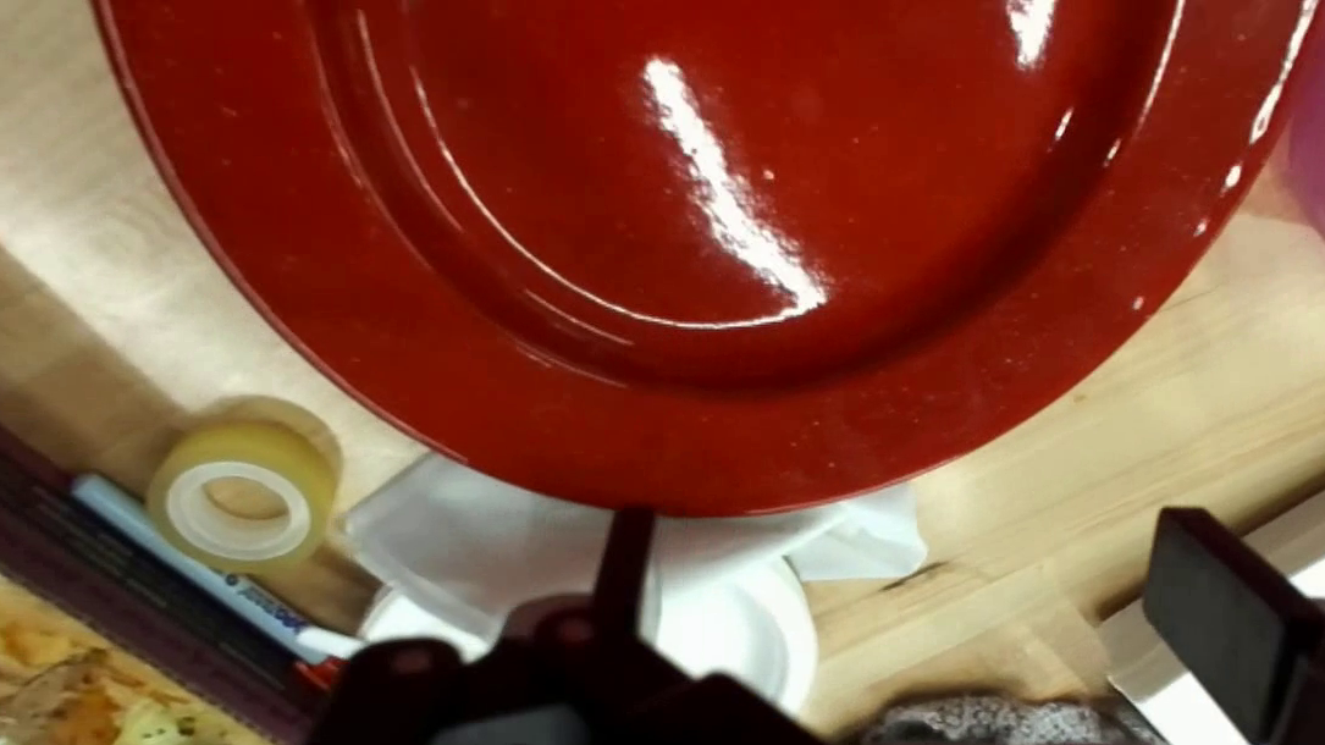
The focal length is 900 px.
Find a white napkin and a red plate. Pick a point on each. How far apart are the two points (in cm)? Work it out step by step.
White napkin: pixel (482, 545), depth ≈ 23.5 cm
Red plate: pixel (711, 248), depth ≈ 23.1 cm
Difference in the image plane ≈ 9.8 cm
Depth difference = 23.5 − 23.1 = 0.4 cm
Total distance = √(difference in the image plane² + depth difference²) = √(9.8² + 0.4²) = 9.8 cm
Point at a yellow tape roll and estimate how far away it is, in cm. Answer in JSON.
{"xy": [249, 450], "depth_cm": 23.7}
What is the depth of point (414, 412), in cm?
22.3
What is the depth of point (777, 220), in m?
0.230
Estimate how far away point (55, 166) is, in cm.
19.4
